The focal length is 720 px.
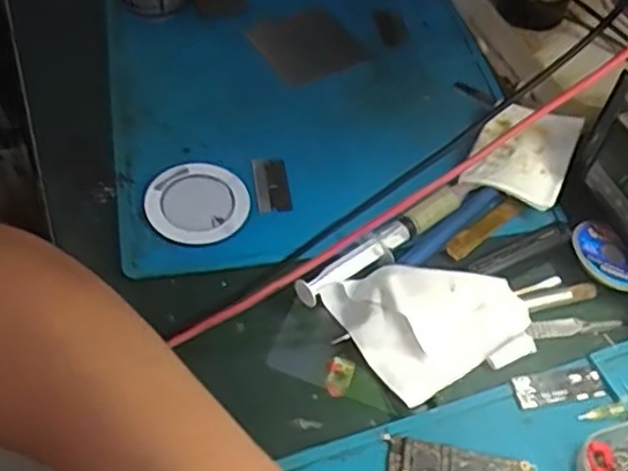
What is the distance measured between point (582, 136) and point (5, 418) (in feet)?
1.093

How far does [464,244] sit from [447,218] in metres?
0.017

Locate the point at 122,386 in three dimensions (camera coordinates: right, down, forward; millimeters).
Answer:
(-68, 53, 250)

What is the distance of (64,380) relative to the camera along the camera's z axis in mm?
257

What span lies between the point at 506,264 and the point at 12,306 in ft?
0.802

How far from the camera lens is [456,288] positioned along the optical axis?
35.8cm

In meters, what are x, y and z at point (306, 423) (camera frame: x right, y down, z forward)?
(-0.004, 0.086, 0.328)

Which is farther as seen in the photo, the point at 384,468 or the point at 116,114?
the point at 116,114

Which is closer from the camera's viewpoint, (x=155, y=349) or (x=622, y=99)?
(x=155, y=349)

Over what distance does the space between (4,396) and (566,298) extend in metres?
0.274

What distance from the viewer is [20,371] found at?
0.864 ft

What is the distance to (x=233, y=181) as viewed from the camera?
1.321ft

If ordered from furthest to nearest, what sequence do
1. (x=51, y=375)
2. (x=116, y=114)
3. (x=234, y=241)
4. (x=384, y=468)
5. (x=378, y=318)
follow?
(x=116, y=114), (x=234, y=241), (x=378, y=318), (x=384, y=468), (x=51, y=375)

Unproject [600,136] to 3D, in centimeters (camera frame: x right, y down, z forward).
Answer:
(15.1, -5.2, 38.7)

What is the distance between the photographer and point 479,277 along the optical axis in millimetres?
363

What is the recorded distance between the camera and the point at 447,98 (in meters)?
0.478

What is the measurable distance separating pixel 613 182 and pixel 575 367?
9.8 cm

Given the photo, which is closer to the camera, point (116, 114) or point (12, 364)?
point (12, 364)

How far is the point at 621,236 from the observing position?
38.3 centimetres

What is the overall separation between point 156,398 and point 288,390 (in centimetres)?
9.7

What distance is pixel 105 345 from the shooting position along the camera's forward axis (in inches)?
10.30

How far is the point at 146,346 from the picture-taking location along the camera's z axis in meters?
0.271

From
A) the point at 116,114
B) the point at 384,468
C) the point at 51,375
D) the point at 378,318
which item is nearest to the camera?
the point at 51,375
